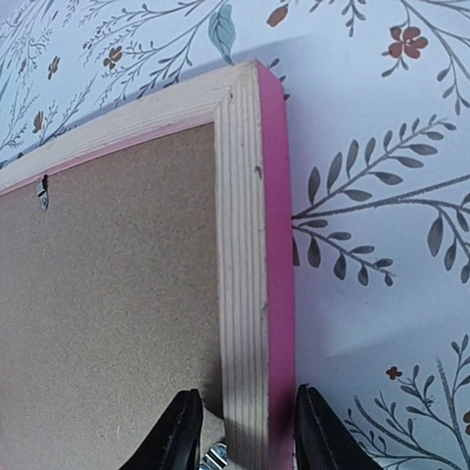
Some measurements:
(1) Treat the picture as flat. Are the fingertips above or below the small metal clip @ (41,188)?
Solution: In the picture, the fingertips are below the small metal clip @ (41,188).
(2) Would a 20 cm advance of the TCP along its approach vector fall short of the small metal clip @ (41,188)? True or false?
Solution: false
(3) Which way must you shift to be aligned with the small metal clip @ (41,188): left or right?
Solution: I'm going with left.
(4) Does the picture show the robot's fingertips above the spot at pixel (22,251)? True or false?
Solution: False.
